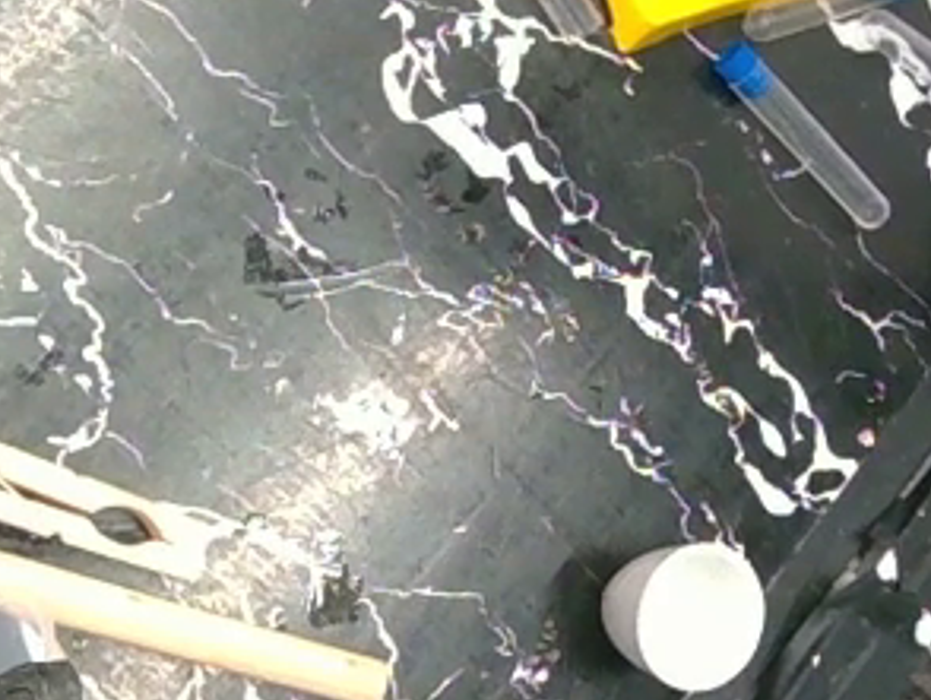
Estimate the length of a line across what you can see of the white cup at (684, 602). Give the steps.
Actual span ~ 4.3 cm
Edges: (684, 546), (684, 688)
Apparent span = 688 - 546 = 142 px
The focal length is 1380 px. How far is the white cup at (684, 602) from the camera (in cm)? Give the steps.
Depth = focal length * actual span / apparent span = 1380 * 4.3 / 142 = 41.8 cm
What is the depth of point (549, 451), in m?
0.436
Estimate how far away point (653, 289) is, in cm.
45.2
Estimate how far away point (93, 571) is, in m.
0.370
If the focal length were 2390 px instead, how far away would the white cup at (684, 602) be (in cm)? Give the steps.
Depth = focal length * actual span / apparent span = 2390 * 4.3 / 142 = 72.4 cm
